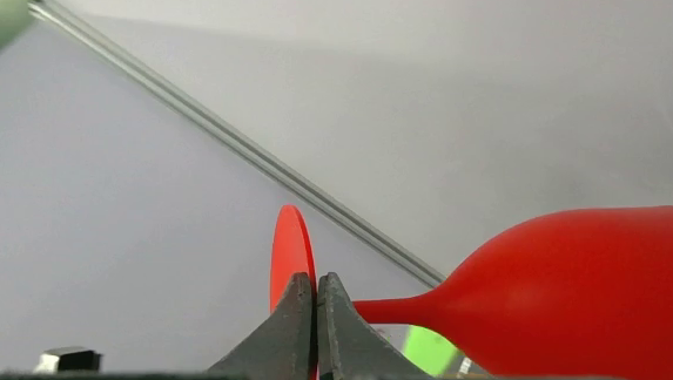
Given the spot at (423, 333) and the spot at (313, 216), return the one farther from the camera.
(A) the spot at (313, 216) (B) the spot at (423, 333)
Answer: A
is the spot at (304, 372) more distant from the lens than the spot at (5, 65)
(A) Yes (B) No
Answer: B
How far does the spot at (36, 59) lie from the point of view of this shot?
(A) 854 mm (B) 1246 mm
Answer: A
